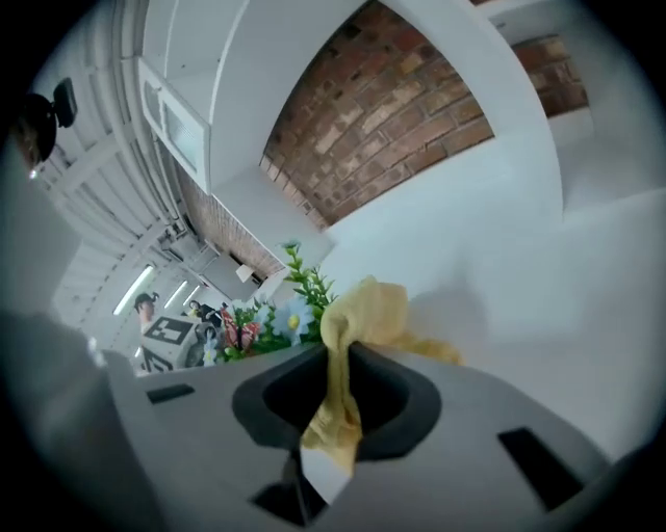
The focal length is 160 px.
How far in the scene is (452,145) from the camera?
0.303 m

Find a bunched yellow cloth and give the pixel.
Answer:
(362,310)

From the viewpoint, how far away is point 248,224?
1.758 feet

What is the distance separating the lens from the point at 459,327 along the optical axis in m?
0.151

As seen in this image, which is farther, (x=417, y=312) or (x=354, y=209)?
(x=354, y=209)

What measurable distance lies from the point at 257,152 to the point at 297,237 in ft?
1.271

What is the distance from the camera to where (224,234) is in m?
1.758

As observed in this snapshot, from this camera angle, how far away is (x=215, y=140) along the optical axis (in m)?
0.284

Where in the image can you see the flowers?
(273,318)

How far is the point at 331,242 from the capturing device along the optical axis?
0.744 meters

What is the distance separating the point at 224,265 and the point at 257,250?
3.603ft

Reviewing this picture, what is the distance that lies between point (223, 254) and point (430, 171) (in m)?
2.771

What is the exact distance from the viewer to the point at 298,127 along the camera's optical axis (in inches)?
17.88

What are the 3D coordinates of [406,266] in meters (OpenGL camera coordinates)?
(0.131, -0.003, -0.289)

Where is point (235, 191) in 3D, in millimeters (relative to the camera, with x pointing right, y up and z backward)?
(-401, 286, -517)

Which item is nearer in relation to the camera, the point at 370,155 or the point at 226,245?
the point at 370,155

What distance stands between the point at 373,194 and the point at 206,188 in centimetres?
60.1

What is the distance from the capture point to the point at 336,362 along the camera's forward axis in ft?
0.318

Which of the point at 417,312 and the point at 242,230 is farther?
the point at 242,230
